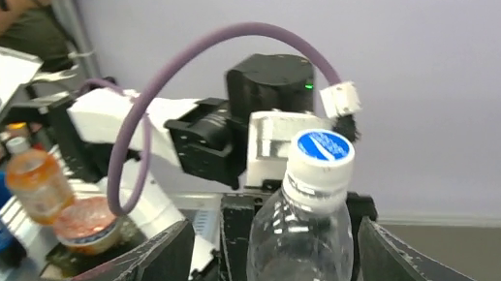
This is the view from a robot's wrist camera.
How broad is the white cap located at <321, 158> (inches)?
1.2
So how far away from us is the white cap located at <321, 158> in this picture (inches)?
6.6
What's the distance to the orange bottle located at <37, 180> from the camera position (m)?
0.756
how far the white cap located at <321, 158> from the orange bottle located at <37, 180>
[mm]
783
